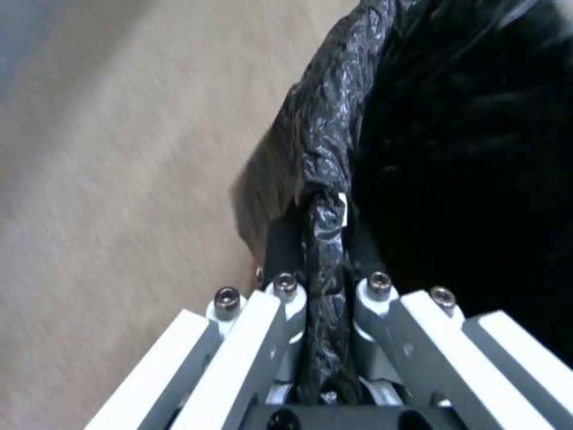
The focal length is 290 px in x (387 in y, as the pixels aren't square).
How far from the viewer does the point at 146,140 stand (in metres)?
0.40

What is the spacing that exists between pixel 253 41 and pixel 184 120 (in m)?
0.17

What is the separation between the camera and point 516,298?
209mm

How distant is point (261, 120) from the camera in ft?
1.48

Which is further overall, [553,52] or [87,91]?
[87,91]

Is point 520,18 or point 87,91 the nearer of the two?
point 520,18

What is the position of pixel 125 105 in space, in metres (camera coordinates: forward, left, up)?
(0.404, 0.227, 0.115)

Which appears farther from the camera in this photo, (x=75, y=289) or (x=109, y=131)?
(x=109, y=131)

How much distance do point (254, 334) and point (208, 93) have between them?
417 mm

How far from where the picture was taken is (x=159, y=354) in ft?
0.23

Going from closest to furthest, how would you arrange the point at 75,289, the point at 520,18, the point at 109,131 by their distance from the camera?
1. the point at 520,18
2. the point at 75,289
3. the point at 109,131

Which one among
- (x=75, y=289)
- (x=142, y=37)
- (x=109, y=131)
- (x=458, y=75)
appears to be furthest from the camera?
(x=142, y=37)

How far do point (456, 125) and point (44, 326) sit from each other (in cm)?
41.8

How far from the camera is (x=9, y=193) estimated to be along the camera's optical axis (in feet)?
1.11

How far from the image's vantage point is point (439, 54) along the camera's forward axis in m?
0.16

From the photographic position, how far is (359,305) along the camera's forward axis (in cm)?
8.9

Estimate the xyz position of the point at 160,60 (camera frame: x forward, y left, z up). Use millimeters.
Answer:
(438, 192, 175)

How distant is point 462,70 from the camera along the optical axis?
0.549 ft

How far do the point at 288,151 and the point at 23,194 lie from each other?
0.38m

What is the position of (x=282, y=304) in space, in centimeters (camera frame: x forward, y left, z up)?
(8.4, 0.1, -2.0)

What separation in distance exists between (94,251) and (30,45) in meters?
0.21

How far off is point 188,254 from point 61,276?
0.461 ft

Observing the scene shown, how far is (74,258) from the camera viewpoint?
335mm
